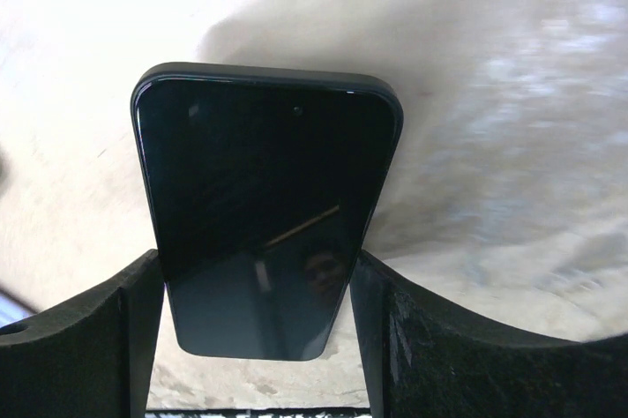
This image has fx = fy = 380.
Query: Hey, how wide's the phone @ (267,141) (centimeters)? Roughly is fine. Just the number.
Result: 7
